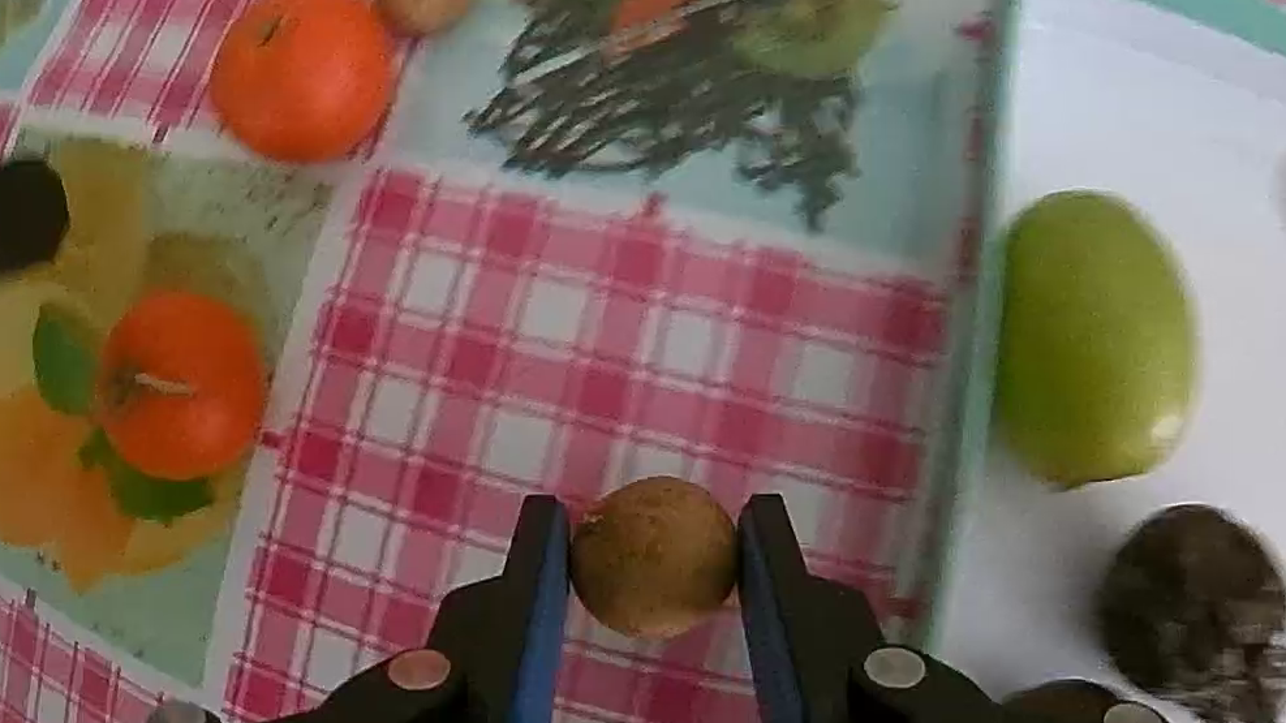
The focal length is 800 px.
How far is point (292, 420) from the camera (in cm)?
15.1
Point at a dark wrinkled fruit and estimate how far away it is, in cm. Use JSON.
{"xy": [1194, 603], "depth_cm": 10.2}
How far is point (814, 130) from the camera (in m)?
0.160
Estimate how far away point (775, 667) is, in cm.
8.6
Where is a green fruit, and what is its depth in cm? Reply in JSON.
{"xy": [1100, 332], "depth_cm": 11.0}
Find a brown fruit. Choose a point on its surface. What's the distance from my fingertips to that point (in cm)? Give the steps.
Where the fingertips would meet: pixel (651, 535), depth ~ 12.9 cm
Brown fruit: pixel (650, 556), depth ~ 11.2 cm
Forward = object depth - fingertip depth = 11.2 - 12.9 = -1.7 cm
Right of the fingertips ~ 0.0 cm
Down from the fingertips ~ -0.2 cm
Total distance = sqrt(forward**2 + right**2 + down**2) = sqrt((-1.7)**2 + 0.0**2 + (-0.2)**2) = 1.7 cm
